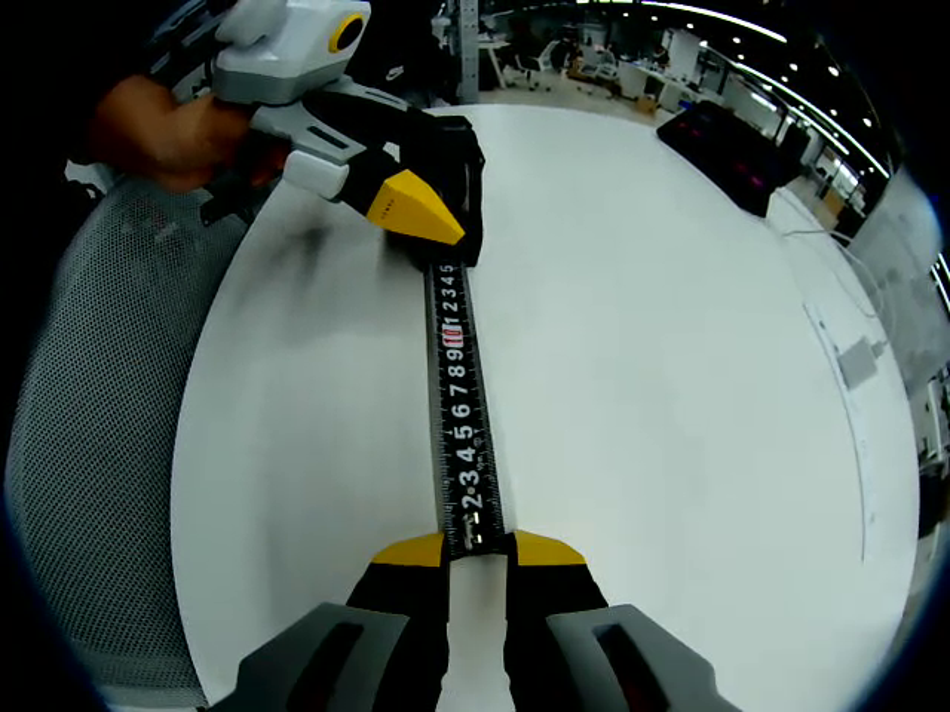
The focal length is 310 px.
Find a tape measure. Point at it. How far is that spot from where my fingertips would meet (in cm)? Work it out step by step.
Where the fingertips would meet: pixel (488, 520), depth ≈ 12.5 cm
Tape measure: pixel (472, 525), depth ≈ 10.2 cm
Forward = object depth - fingertip depth = 10.2 - 12.5 = -2.3 cm
Right of the fingertips ≈ -0.6 cm
Down from the fingertips ≈ -0.9 cm
Total distance = √(forward² + right² + down²) = √((-2.3)² + (-0.6)² + (-0.9)²) = 2.5 cm
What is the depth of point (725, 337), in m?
0.170
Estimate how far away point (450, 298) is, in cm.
16.5
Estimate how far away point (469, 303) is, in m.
0.167
